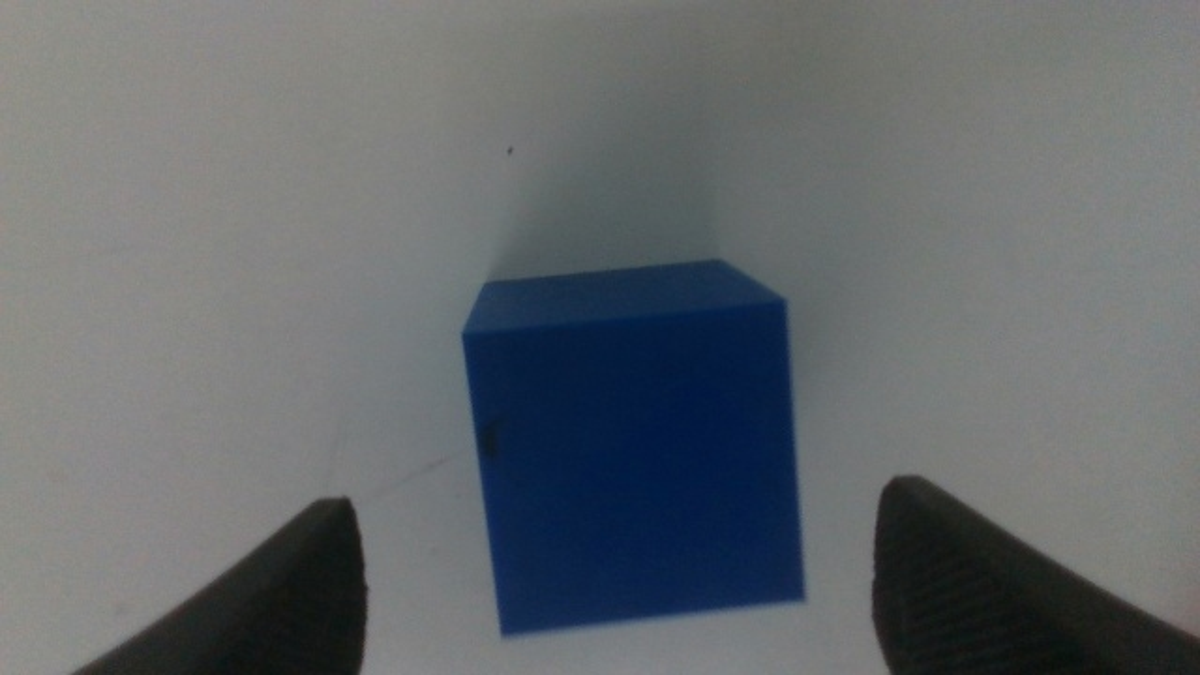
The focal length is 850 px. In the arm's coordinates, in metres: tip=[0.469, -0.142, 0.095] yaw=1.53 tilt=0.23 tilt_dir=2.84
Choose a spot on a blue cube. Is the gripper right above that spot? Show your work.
Blue cube: at (636, 441)
Spot straight below the gripper: (626, 507)
Gap right in the picture ≈ 0.002 m
Gap up in the picture ≈ 0.011 m
Picture right, in the arm's axes = (cos(yaw), sin(yaw)) = (cos(1.53), sin(1.53)) = (0.041, 0.999)
Picture up, in the arm's axes = (-sin(yaw), cos(yaw)) = (-0.999, 0.041)
Move = gap right · picture right + gap up · picture up = 0.002 · (0.041, 0.999) + 0.011 · (-0.999, 0.041) = (-0.011, 0.002) m
New position = tip + move = (0.469, -0.142) + (-0.011, 0.002) = (0.458, -0.140) m
Length of the move = √((-0.011)² + 0.002²) = 0.011 m
Lined up (within 0.02 m)? 0.011 < 0.02, so yes
